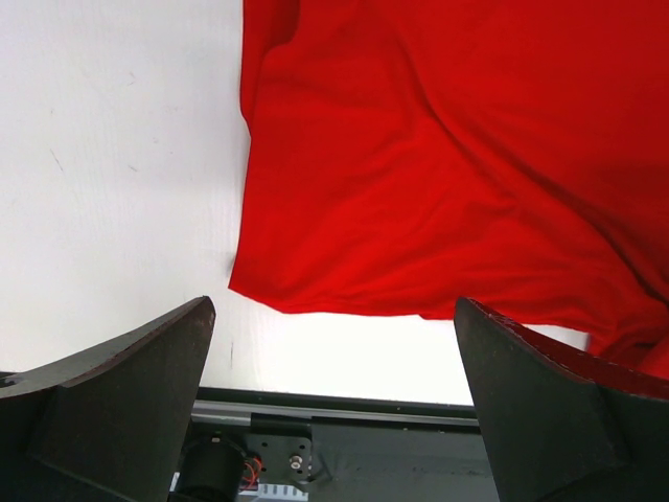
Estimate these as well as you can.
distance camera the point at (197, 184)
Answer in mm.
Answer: 320
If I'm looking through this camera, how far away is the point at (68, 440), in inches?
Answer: 2.8
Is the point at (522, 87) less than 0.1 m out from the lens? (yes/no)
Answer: No
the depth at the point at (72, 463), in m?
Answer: 0.071
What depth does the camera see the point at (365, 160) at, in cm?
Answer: 31.1
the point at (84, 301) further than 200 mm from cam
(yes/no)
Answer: Yes
